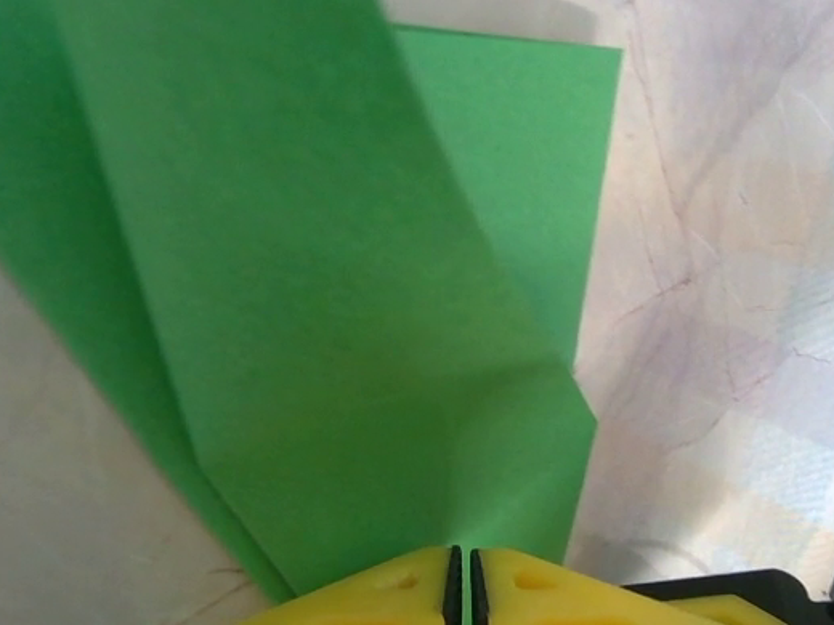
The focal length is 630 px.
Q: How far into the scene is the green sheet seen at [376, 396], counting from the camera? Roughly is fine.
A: 3 inches
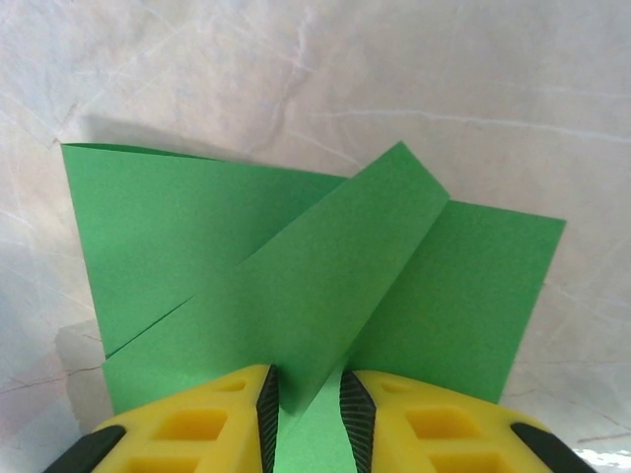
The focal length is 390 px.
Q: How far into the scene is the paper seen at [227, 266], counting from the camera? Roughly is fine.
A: 3 inches
